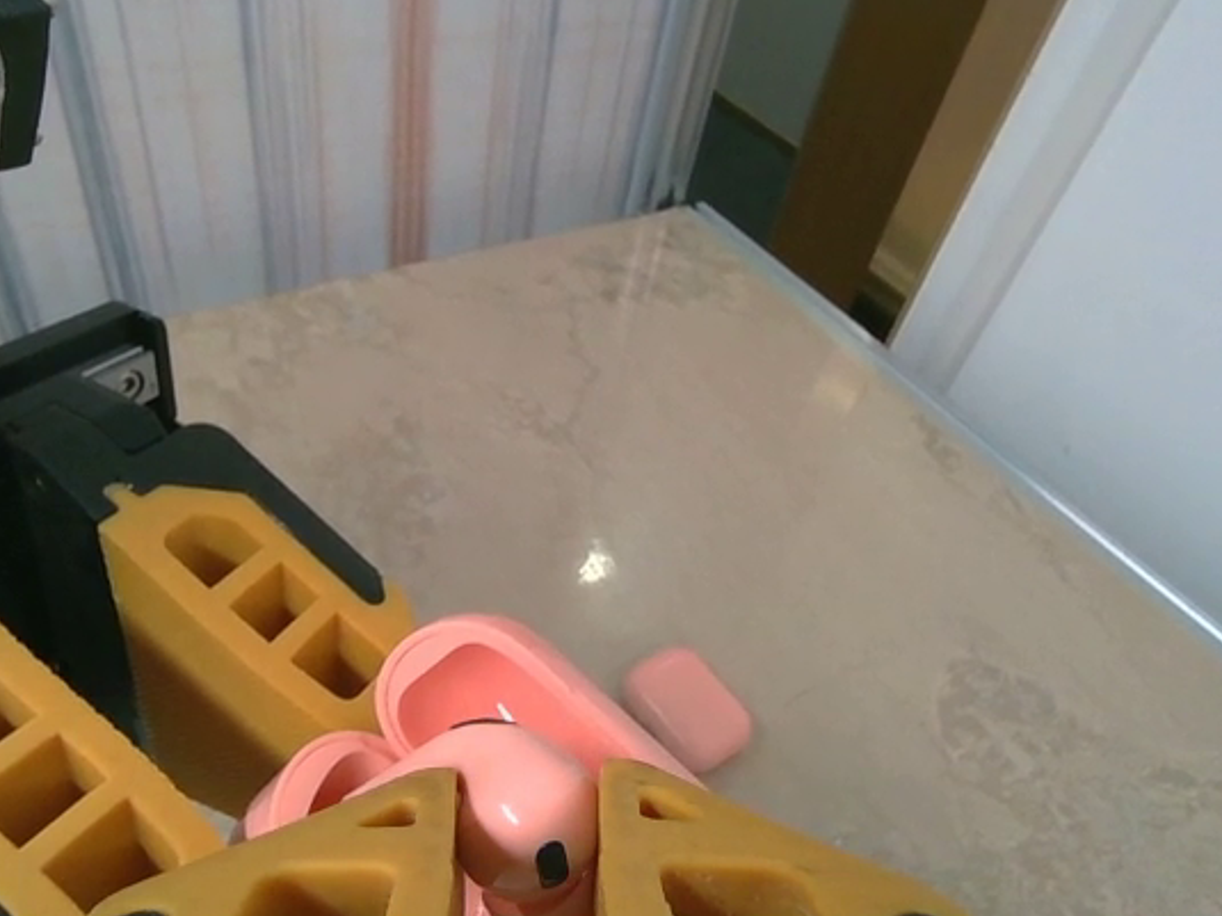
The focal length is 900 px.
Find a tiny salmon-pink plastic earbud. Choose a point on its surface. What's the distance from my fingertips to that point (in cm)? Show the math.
Where the fingertips would meet: at (531, 812), depth ≈ 9.4 cm
Tiny salmon-pink plastic earbud: at (526, 812), depth ≈ 8.3 cm
Forward = object depth - fingertip depth = 8.3 - 9.4 = -1.1 cm
Right of the fingertips ≈ -0.1 cm
Down from the fingertips ≈ -0.4 cm
Straight-line distance = √(forward² + right² + down²) = √((-1.1)² + (-0.1)² + (-0.4)²) = 1.2 cm
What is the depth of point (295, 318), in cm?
62.5
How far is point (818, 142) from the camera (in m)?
1.596
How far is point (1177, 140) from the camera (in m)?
0.541
